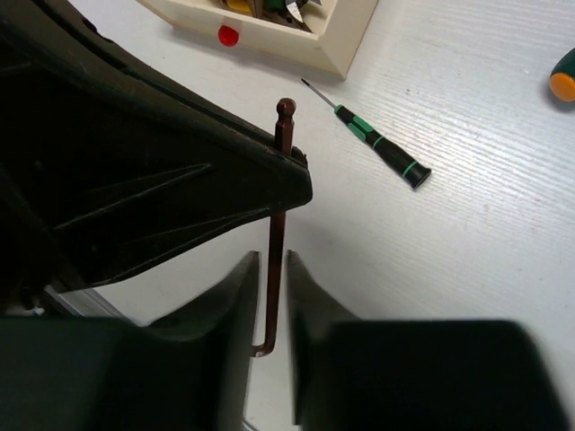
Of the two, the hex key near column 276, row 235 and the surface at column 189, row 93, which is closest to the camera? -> the surface at column 189, row 93
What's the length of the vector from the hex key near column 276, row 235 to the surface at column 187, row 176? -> 5 centimetres
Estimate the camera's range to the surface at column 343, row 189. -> 31 centimetres
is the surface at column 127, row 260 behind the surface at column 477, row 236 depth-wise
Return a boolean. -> false
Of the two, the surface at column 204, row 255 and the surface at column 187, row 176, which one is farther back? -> the surface at column 204, row 255
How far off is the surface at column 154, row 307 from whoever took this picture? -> 40 centimetres
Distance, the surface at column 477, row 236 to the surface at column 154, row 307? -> 34 centimetres
